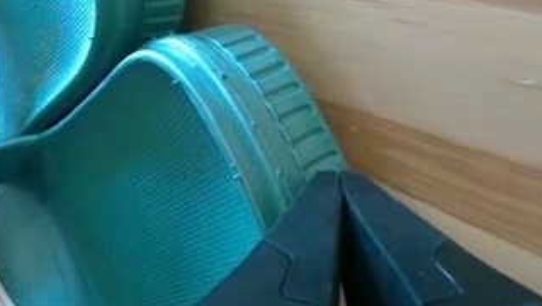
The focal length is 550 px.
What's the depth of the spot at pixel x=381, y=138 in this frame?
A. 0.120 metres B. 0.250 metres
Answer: A. 0.120 metres
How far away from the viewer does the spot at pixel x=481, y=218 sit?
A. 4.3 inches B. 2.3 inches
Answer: A. 4.3 inches
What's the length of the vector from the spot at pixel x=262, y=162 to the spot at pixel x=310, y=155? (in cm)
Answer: 1.1 centimetres
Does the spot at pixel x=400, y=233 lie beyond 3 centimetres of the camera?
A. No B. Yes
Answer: B. Yes
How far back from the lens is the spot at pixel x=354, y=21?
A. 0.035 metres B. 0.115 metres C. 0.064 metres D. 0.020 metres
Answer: B. 0.115 metres
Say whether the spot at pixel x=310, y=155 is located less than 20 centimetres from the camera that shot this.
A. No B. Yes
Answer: B. Yes
